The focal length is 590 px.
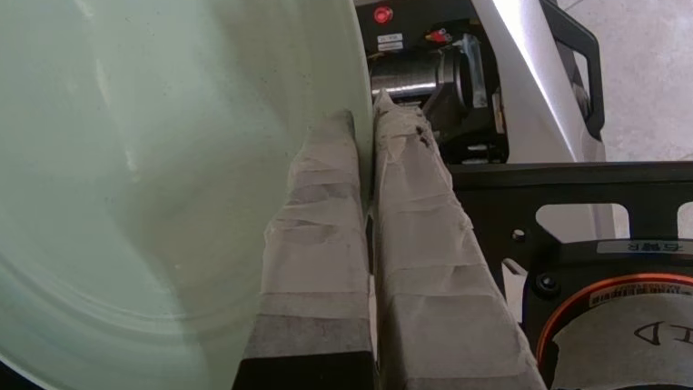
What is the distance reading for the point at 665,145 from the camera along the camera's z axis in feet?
3.536

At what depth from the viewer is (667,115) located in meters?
1.056

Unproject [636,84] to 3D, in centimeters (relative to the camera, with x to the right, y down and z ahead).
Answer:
(51.3, -19.8, 105.2)

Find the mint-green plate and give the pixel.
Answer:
(60, 100)

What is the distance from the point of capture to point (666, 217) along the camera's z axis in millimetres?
244

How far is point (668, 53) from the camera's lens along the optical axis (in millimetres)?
1012

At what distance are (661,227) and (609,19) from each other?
0.901 meters

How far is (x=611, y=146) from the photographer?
1107 mm

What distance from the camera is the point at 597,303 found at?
0.765 ft

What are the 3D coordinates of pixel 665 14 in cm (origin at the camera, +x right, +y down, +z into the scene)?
(53.4, -30.4, 98.8)

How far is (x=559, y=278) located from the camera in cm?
24.9

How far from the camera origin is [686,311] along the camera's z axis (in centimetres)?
21.1
